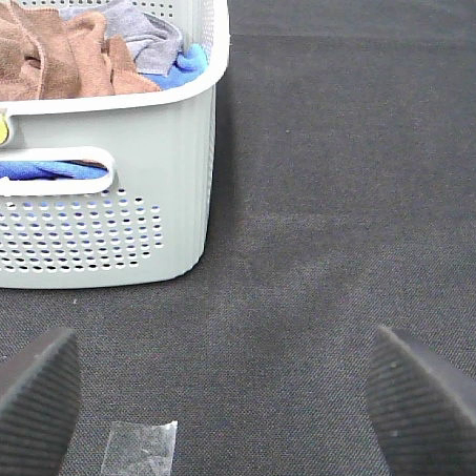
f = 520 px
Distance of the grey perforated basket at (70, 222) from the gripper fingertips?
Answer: approximately 25.8 centimetres
